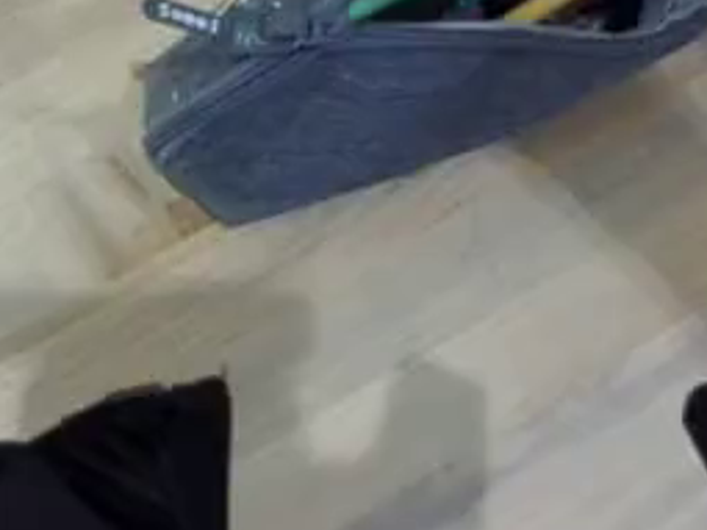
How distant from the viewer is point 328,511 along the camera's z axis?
1.367 feet

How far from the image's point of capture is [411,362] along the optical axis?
43.3 cm

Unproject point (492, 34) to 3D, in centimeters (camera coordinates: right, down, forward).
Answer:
(4.6, -7.8, 35.8)

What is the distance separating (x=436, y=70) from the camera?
0.368 m

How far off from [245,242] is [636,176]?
17.8 centimetres

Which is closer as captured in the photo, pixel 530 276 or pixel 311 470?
pixel 311 470

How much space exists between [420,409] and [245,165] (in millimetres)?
130

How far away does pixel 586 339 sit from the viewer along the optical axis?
1.491 ft

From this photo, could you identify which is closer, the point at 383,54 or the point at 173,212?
the point at 383,54

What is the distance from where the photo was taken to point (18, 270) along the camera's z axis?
1.300 feet

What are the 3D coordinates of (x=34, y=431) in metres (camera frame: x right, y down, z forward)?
(-0.128, 0.067, 0.391)

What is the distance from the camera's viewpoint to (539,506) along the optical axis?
44.0cm

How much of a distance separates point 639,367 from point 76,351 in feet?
0.800

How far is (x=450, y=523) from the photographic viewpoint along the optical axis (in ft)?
1.408

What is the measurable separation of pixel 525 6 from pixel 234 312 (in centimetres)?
16.7

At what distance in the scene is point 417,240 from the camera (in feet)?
1.445

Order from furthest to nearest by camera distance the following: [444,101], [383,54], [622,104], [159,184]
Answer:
[622,104] → [159,184] → [444,101] → [383,54]
